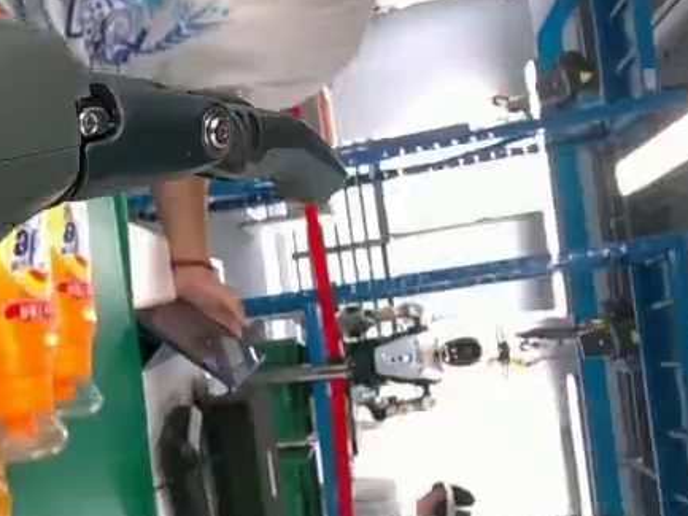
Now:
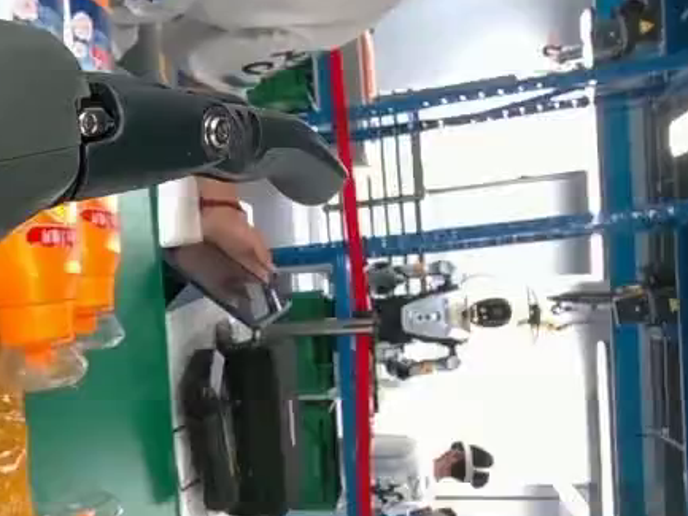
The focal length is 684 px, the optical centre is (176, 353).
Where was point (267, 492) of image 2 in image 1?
out of view
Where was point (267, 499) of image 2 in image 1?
out of view
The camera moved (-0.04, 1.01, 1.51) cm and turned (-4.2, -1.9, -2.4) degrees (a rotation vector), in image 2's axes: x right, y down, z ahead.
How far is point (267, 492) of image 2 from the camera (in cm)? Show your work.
Same point in image 1: out of view, so can't triangulate
Depth by eye ≈ 94.3 cm
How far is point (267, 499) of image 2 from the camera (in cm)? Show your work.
Same point in image 1: out of view, so can't triangulate
Depth by eye ≈ 94.5 cm
